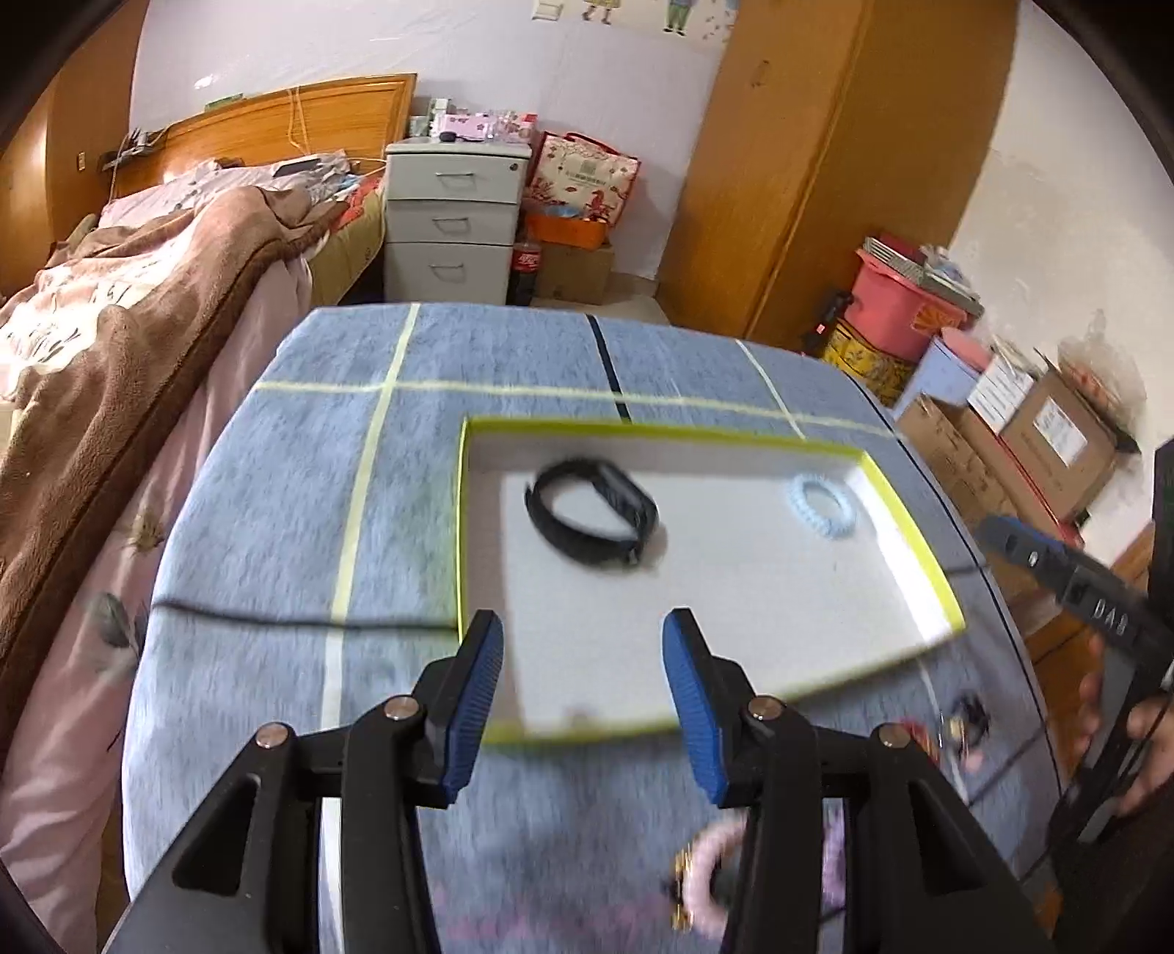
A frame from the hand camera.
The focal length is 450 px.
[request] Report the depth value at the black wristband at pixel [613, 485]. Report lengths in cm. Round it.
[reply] 23
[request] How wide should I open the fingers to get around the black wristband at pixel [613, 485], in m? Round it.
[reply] 0.06
